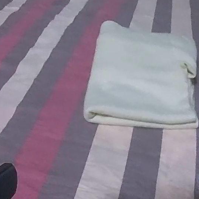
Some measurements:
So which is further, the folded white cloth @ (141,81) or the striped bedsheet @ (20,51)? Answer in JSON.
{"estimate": "striped bedsheet"}
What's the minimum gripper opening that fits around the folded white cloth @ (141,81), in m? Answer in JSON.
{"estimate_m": 0.19}
